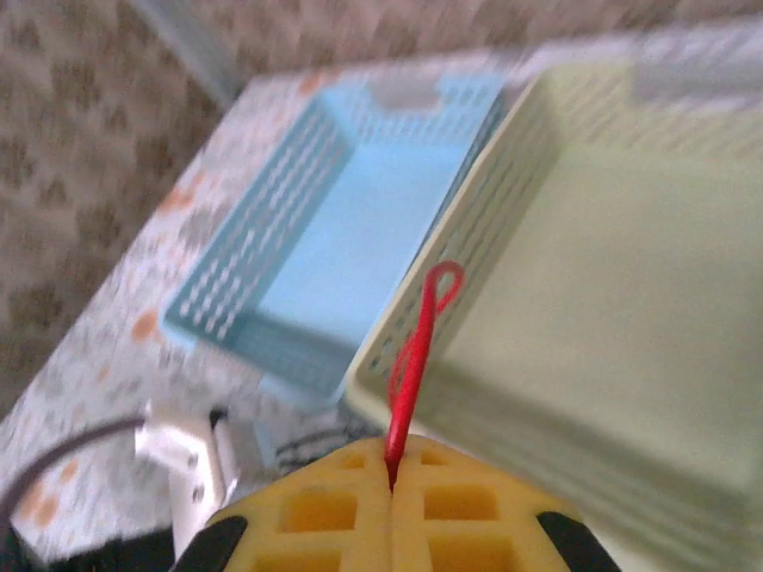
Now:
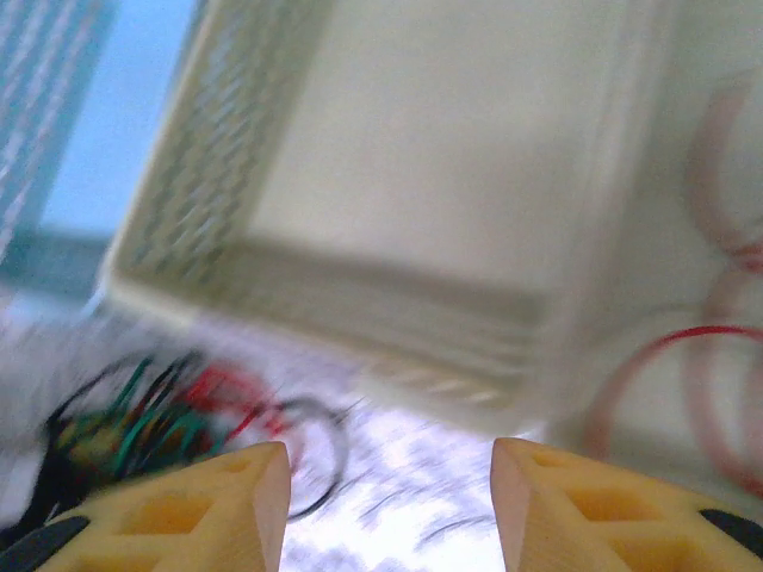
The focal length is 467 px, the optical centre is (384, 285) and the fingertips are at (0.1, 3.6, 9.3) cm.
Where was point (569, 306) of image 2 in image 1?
out of view
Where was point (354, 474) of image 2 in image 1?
out of view
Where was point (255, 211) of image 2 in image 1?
[452, 341]
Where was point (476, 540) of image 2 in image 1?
out of view
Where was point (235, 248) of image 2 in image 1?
[432, 368]
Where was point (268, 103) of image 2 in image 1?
[482, 255]
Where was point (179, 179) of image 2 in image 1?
[413, 309]
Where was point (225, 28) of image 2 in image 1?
[479, 183]
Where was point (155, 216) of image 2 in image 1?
[392, 335]
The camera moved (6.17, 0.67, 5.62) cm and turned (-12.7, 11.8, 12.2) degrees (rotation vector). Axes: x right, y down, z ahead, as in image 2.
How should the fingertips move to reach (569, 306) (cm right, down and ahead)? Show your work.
In image 1: out of view, so can't triangulate
Depth by eye ≈ 22.8 cm
Right of the camera = (x − centre x) × depth / focal length = (569 − 384) × 22.8 / 467 = 9.0 cm
Down from the camera = (y − centre y) × depth / focal length = (306 − 285) × 22.8 / 467 = 1.0 cm
Offset = (right, down, depth) − fingertips = (9.0, 1.0, 22.8) − (0.1, 3.6, 9.3) = (8.9, -2.6, 13.5) cm
Between the fingers? no
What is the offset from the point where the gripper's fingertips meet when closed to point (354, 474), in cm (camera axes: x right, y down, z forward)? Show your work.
In image 1: out of view, so can't triangulate
Depth by eye ≈ 24.4 cm
Right of the camera = (x − centre x) × depth / focal length = (354 − 384) × 24.4 / 467 = -1.6 cm
Down from the camera = (y − centre y) × depth / focal length = (474 − 285) × 24.4 / 467 = 9.9 cm
Offset = (right, down, depth) − fingertips = (-1.6, 9.9, 24.4) − (0.1, 3.6, 9.3) = (-1.7, 6.3, 15.1) cm
Between the fingers? no
